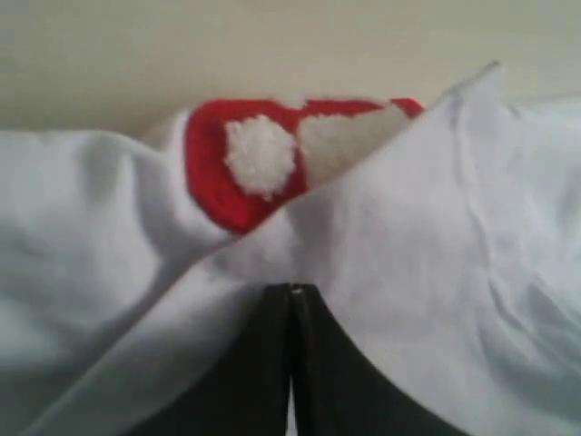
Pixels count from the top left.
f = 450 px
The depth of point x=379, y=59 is 7 in.
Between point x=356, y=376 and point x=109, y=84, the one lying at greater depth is point x=109, y=84.
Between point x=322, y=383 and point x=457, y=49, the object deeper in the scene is point x=457, y=49.
